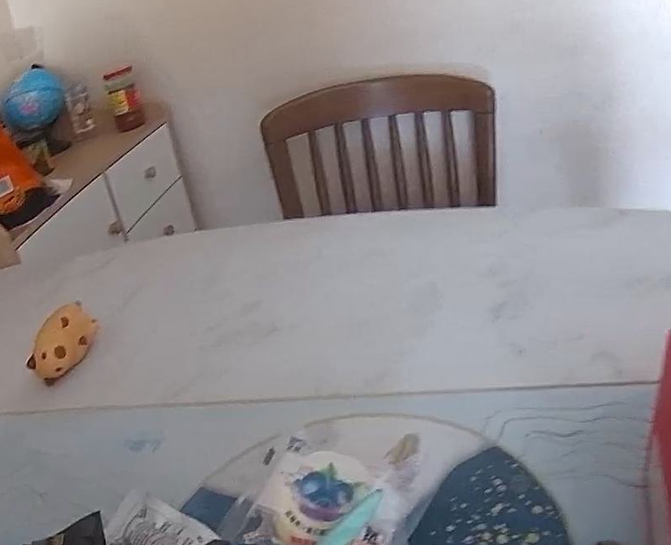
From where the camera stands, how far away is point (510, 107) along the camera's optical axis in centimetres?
121.7

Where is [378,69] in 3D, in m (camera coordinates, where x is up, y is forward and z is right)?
(0.420, 1.227, 0.076)

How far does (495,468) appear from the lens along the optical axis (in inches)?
13.69

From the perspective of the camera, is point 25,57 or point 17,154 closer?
point 17,154

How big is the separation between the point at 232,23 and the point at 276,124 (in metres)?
0.268

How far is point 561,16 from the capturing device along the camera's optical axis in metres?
1.097

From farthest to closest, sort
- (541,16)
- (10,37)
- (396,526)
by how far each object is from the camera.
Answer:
(10,37)
(541,16)
(396,526)

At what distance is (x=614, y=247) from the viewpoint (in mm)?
551

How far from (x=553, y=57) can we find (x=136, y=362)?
1.003 m

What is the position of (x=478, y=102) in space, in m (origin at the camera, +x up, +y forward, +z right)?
(0.337, 1.148, 0.264)

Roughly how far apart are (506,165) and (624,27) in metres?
0.394

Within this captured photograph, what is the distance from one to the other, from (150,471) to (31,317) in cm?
35.1

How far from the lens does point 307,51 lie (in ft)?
4.039

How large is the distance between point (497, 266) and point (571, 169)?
2.667ft

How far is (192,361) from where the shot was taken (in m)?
0.510

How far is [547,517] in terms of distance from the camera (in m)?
0.309

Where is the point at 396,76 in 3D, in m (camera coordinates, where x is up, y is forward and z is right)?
(0.387, 1.170, 0.108)

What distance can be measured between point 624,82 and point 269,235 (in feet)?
2.833

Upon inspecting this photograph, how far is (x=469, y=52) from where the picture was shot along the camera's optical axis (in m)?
1.176

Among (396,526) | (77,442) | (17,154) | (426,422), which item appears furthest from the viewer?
(17,154)

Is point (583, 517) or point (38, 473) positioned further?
point (38, 473)

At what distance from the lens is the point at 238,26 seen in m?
1.221

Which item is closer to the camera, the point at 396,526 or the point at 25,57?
the point at 396,526
